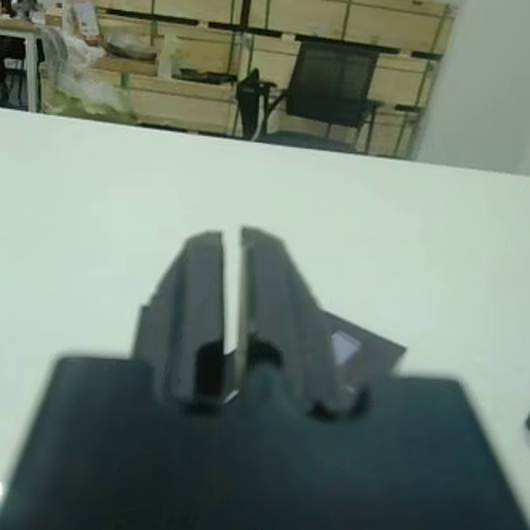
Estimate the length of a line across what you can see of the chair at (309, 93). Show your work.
True span ≈ 59.8 cm
Opposite edges: (240, 86), (372, 101)
Span in the image = sqrt((372 - 240)^2 + (101 - 86)^2) = 133 px
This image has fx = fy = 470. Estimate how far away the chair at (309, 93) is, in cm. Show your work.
Depth = focal length * true span / span in the image = 470 * 59.8 / 133 = 211.3 cm
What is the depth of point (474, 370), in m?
0.242
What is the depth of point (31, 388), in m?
0.195
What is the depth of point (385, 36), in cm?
222.3
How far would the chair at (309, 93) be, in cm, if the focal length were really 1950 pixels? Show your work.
Depth = focal length * true span / span in the image = 1950 * 59.8 / 133 = 876.8 cm
